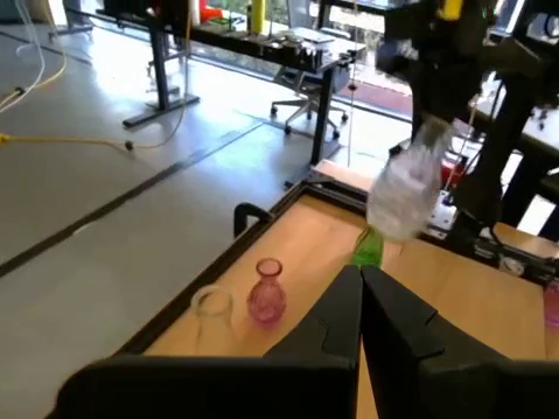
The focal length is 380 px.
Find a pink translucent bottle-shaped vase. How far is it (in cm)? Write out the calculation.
Pixel: (267, 301)
Edges: (250, 292), (284, 292)
Size in pixels = 284 − 250 = 34 px
Actual size ≈ 5.0 cm
Depth = focal length × actual size / size in pixels = 380 × 5.0 / 34 = 55.9 cm
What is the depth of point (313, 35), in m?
2.32
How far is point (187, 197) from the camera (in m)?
2.19
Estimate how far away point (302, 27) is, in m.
2.68
